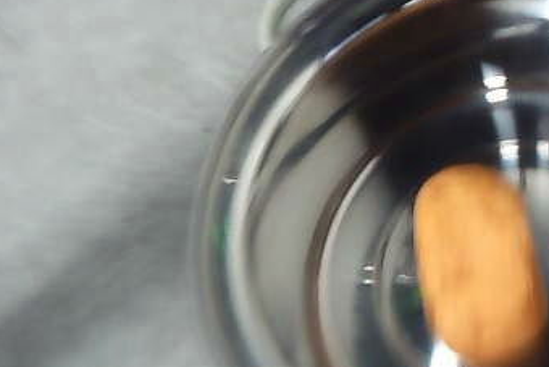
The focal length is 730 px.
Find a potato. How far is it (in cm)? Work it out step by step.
Location: (485, 296)
Edge pixels: (420, 281), (536, 259)
Apparent span = √((536 - 420)² + (281 - 259)²) = 118 px
Real span ≈ 4.9 cm
Depth = focal length × real span / apparent span = 730 × 4.9 / 118 = 30.3 cm
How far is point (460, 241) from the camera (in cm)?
30.5
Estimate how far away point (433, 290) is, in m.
0.31
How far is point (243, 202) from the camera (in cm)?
31.2
